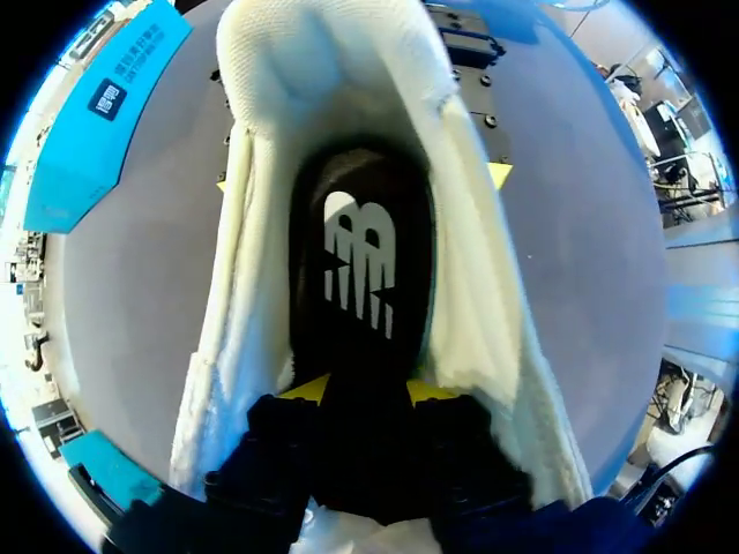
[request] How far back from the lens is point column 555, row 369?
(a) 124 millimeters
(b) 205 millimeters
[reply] (a) 124 millimeters
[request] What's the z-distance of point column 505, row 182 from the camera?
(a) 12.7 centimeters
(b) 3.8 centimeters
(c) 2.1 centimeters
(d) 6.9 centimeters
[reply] (a) 12.7 centimeters
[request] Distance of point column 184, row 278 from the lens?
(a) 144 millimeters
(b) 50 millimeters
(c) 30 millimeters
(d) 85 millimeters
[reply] (a) 144 millimeters
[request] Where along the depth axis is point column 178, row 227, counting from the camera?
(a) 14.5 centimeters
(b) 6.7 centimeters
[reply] (a) 14.5 centimeters
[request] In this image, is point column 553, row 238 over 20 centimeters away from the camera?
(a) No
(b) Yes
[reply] (a) No
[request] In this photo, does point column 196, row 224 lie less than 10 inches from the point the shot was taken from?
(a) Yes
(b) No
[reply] (a) Yes
